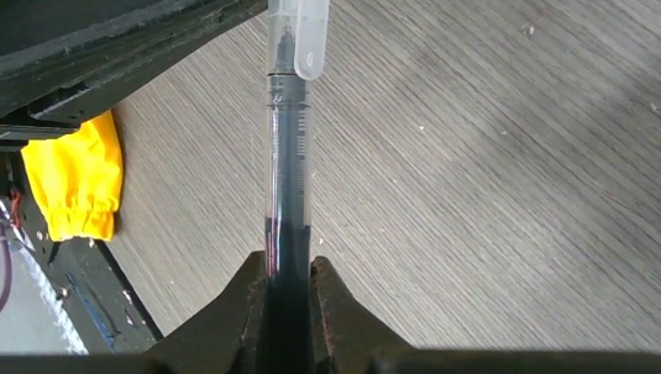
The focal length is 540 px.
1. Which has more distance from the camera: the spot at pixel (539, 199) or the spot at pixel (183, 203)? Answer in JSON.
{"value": "spot at pixel (183, 203)"}
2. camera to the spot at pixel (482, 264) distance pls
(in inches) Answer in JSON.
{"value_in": 8.3}
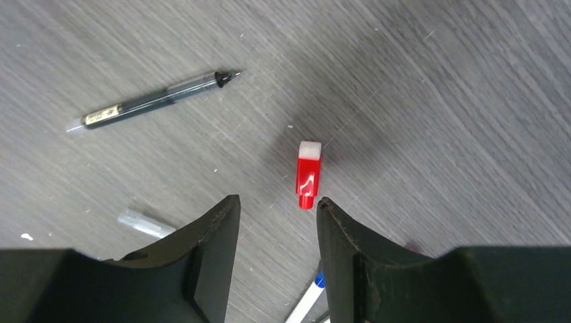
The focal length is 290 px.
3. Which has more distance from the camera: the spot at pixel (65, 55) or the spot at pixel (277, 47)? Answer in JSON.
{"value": "spot at pixel (65, 55)"}
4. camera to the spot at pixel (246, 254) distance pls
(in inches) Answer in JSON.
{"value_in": 8.4}
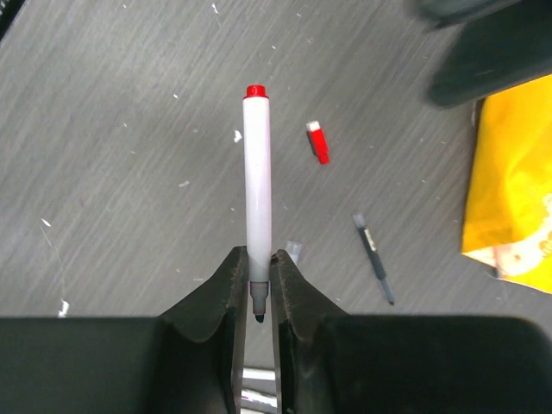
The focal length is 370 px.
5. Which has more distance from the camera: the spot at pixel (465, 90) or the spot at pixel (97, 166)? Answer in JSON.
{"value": "spot at pixel (97, 166)"}
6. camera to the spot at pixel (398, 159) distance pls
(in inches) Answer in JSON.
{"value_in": 14.9}
